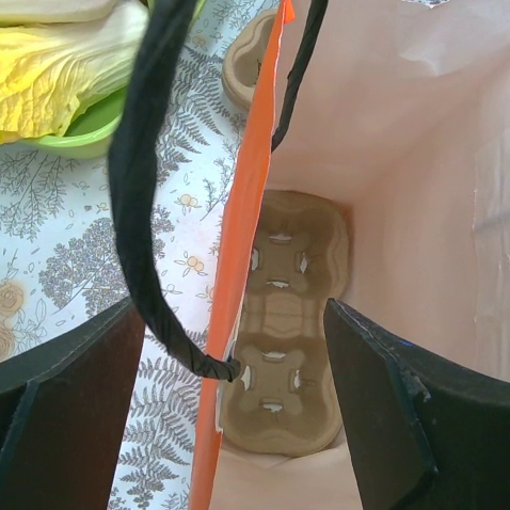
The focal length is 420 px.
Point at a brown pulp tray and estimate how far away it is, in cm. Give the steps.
Location: (281, 411)
Edge pixels: (277, 452), (304, 194)
Size in pixels = √((304 − 277)² + (452 − 194)²) = 259 px
Physical size ≈ 21.5 cm
Distance from the camera = focal length × physical size / size in pixels = 420 × 21.5 / 259 = 34.9 cm
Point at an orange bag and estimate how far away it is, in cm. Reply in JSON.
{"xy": [428, 128], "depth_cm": 22.3}
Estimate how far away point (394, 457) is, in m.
0.086
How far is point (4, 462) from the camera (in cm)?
6.3
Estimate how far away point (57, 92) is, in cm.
32.3
